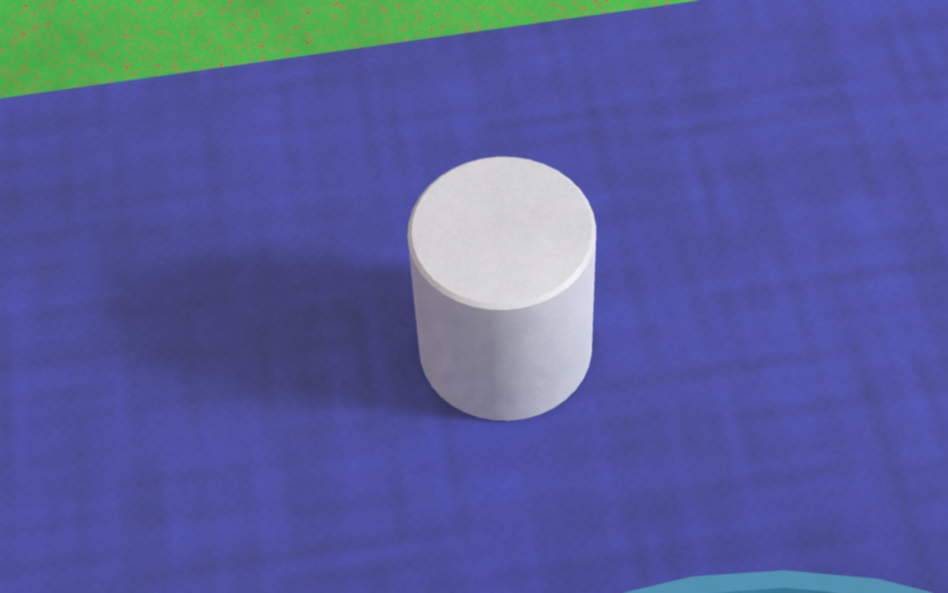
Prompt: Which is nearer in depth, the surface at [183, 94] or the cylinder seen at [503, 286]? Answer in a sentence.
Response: Comparing the surface at [183, 94] and the cylinder seen at [503, 286], the smaller distance from the camera belongs to the cylinder seen at [503, 286].

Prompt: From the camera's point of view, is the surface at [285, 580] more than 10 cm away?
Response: yep

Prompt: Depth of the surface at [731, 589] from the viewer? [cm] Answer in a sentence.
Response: In camera coordinates, the surface at [731, 589] has a depth of 30.3 cm.

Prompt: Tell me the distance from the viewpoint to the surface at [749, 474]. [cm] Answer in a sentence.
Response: The camera is separated from the surface at [749, 474] by 36.2 cm.

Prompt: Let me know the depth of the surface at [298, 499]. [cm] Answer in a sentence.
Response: From where the picture was taken, the surface at [298, 499] is about 36.2 cm away.

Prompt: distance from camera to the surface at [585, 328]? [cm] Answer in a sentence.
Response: The z-distance from the camera to the surface at [585, 328] is 36.0 cm.

